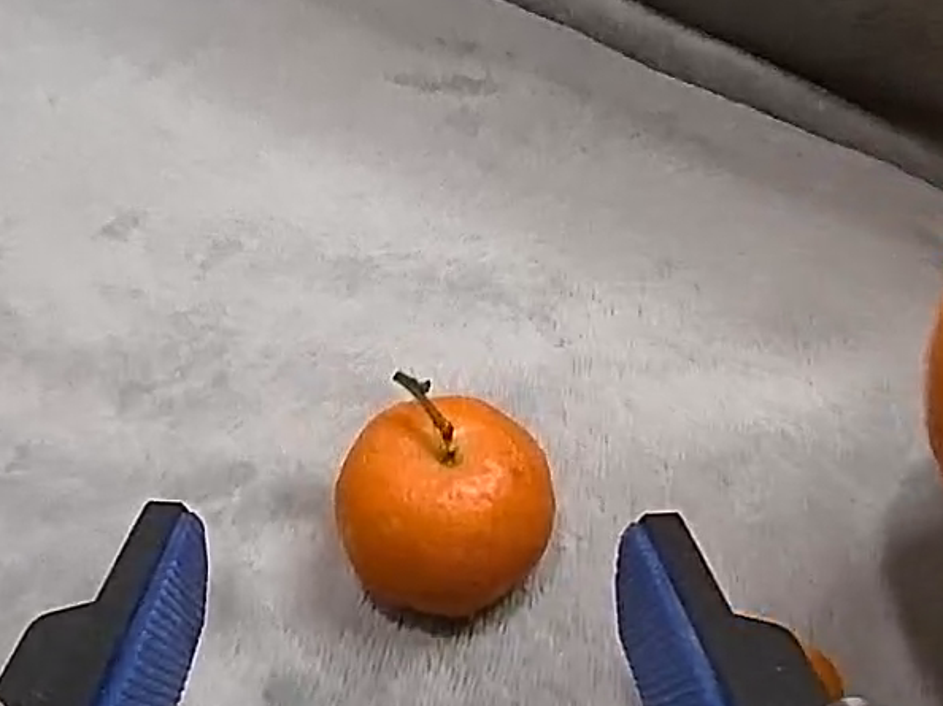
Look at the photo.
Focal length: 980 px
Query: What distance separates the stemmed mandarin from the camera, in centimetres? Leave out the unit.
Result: 14.9
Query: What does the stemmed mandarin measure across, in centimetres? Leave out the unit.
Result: 3.6
